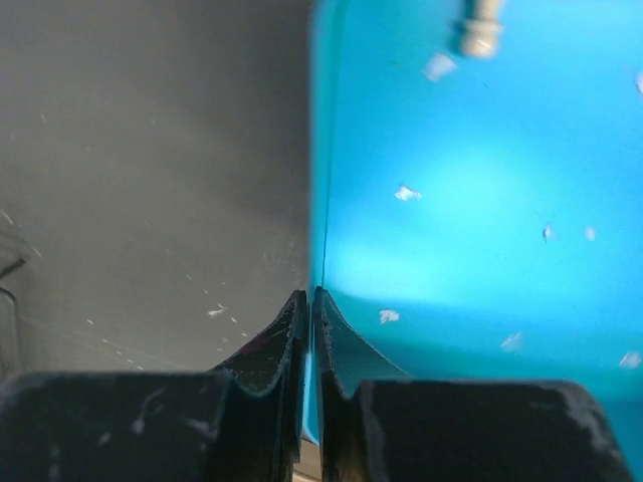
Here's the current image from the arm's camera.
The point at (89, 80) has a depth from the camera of one hundred sixty-five millimetres.
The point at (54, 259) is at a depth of two hundred twenty-two millimetres.
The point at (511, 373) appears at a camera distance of two hundred five millimetres.
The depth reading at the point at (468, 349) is two hundred two millimetres.
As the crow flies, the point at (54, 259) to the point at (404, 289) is one hundred ninety-five millimetres.
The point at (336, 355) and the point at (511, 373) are one hundred fifty-nine millimetres apart.
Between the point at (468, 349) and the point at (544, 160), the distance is one hundred one millimetres.
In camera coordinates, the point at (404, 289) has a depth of one hundred eighty-nine millimetres.
